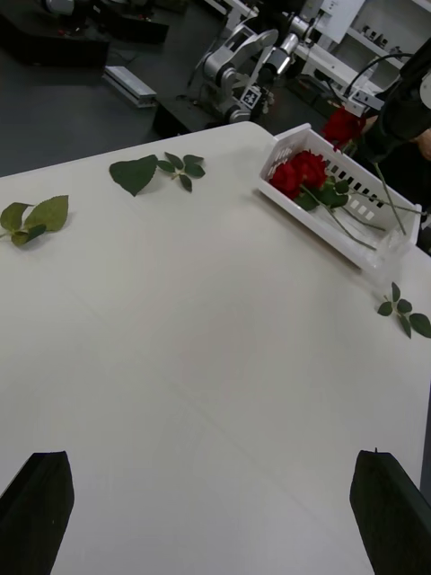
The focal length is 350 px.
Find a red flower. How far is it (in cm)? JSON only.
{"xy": [341, 127], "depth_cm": 73.2}
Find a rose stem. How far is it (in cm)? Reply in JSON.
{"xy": [304, 189], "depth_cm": 81.0}
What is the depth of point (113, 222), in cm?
54.9
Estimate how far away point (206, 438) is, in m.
0.391
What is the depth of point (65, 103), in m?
2.177
